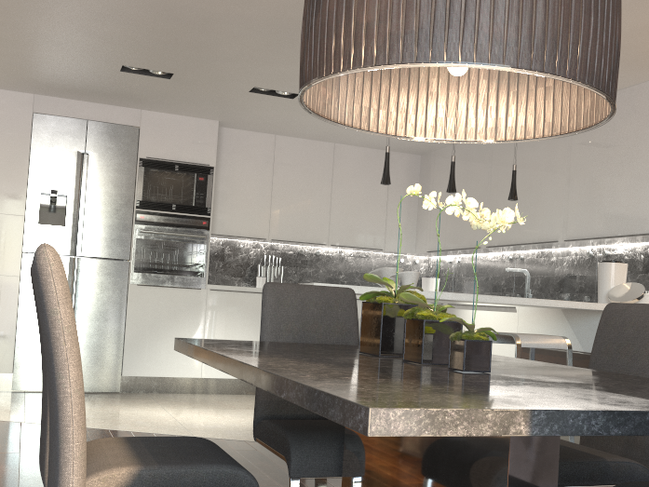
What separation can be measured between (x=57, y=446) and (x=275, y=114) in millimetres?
6106

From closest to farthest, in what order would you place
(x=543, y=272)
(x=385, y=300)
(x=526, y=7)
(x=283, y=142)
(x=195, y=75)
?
(x=526, y=7), (x=385, y=300), (x=195, y=75), (x=543, y=272), (x=283, y=142)

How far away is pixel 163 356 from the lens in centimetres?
733

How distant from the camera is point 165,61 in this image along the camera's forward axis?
580 cm

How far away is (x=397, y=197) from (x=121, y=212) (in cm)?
279

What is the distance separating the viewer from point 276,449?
2638 mm

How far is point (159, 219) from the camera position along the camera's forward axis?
738 cm

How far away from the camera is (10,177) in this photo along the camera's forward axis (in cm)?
698

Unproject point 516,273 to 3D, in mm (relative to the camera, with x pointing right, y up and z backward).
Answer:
(1716, -267, -7244)

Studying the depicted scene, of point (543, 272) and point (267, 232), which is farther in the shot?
point (267, 232)

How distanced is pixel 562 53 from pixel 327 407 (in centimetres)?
96

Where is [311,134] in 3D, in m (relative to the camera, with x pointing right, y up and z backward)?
(-0.12, 1.04, -7.91)

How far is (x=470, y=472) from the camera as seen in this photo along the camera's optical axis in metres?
1.72

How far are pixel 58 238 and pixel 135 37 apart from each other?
2.42m

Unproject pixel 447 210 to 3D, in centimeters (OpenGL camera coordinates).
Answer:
(32, 8, -212)

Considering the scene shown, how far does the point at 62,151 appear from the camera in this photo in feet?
23.4

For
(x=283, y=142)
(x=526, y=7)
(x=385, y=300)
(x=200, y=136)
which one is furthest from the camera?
(x=283, y=142)

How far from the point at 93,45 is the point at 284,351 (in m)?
3.93

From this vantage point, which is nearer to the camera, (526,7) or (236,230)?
(526,7)

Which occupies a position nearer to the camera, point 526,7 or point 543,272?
point 526,7

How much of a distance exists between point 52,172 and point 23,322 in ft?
4.22

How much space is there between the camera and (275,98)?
260 inches

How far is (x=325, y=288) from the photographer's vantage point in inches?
123
